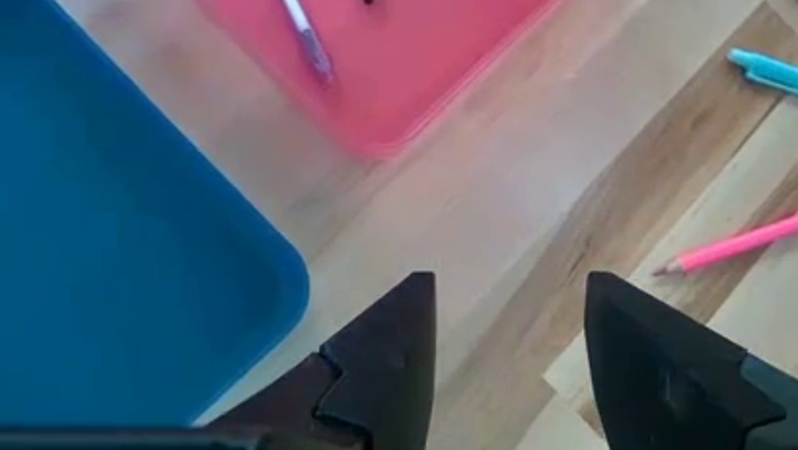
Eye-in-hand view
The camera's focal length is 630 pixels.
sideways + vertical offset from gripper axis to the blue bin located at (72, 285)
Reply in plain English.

Aligning the claw with the blue bin located at (72, 285) in the gripper's own frame takes 169 millimetres to the left and 66 millimetres down.

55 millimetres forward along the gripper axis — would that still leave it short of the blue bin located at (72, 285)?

Yes.

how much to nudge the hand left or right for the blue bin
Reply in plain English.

Taken left-right from the claw, the blue bin is located 169 millimetres to the left.

